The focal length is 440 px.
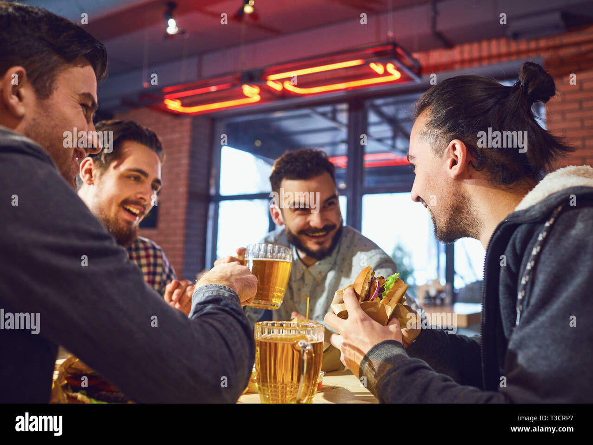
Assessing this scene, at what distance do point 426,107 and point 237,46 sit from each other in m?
4.54

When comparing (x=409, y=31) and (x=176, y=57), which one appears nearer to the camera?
(x=409, y=31)

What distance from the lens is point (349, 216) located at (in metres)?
5.29

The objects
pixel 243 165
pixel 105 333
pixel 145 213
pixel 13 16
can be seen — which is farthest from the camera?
pixel 243 165

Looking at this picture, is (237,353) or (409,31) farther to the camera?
(409,31)

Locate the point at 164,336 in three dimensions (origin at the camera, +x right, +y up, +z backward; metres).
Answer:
(-0.21, -0.18, -0.68)

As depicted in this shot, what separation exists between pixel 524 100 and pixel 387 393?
2.93 feet

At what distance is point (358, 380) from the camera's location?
1273 millimetres

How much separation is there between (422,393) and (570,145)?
3.13ft

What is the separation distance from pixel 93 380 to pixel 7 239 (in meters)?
0.34

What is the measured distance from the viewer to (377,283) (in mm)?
1128

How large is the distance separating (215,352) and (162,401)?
0.11m

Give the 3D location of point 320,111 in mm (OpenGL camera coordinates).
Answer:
(317, 1453, -5740)

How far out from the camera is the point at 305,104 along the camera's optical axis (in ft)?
18.4

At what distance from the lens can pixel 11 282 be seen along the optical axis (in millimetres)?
635

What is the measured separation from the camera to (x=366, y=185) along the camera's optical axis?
5.25m

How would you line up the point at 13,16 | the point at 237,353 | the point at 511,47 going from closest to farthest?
the point at 237,353 < the point at 13,16 < the point at 511,47

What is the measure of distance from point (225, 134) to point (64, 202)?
585 centimetres

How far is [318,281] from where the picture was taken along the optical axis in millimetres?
2315

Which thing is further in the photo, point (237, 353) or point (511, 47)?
point (511, 47)

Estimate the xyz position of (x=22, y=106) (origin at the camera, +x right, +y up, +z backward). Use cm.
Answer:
(-55, 23, -88)

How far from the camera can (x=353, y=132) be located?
535 cm

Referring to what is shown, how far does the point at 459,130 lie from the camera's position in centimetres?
126
